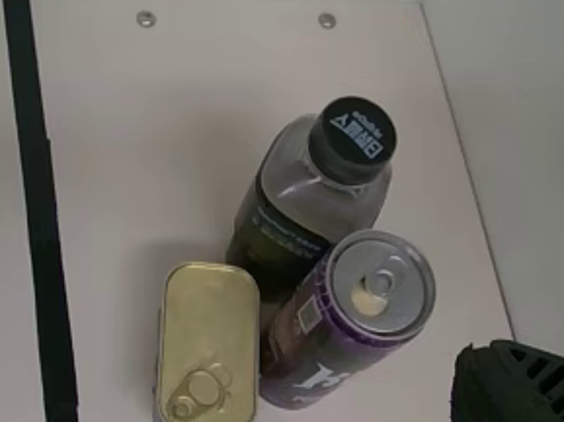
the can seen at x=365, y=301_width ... 51mm
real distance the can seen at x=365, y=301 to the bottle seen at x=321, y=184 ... 67mm
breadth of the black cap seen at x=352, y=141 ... 38mm
